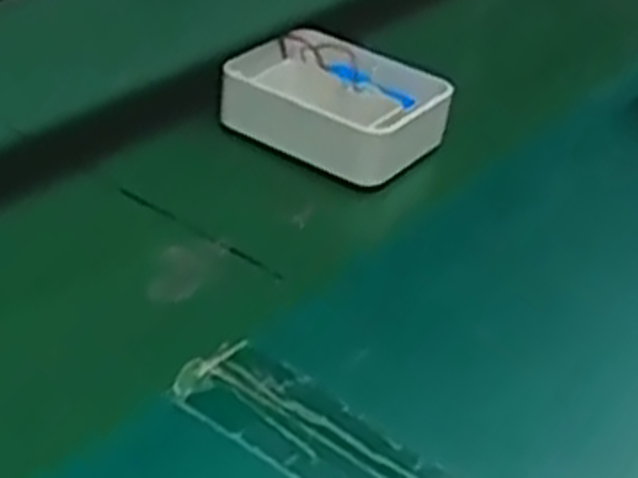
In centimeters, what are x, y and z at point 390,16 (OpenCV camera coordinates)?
(9.0, -28.3, 149.7)

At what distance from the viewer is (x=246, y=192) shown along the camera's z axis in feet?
2.262

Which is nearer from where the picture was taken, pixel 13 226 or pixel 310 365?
pixel 310 365

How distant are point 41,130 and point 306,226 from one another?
18.9 cm

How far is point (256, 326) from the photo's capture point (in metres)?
0.582

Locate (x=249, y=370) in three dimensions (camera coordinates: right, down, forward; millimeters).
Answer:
(-33, 62, 544)

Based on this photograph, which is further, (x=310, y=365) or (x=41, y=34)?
(x=41, y=34)

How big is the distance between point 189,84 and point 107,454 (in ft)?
1.059

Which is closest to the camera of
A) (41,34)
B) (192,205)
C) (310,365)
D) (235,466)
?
(235,466)

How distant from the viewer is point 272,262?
2.078ft

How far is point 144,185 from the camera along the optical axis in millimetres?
689

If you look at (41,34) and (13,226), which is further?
(41,34)

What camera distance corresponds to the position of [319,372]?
1.813 ft

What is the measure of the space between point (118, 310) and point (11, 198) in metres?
0.127

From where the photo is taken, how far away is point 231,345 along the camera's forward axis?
0.559 m

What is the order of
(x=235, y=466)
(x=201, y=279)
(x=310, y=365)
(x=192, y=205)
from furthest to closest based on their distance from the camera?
(x=192, y=205) > (x=201, y=279) > (x=310, y=365) > (x=235, y=466)

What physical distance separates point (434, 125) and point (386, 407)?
0.235 m

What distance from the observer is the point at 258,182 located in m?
0.704

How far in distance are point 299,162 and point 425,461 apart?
26.4 centimetres

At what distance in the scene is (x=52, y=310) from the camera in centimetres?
58.4

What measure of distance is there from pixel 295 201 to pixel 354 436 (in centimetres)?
20.4

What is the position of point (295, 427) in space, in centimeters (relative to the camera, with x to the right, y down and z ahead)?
(-1.0, 8.4, 52.0)

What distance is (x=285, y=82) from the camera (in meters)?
0.765
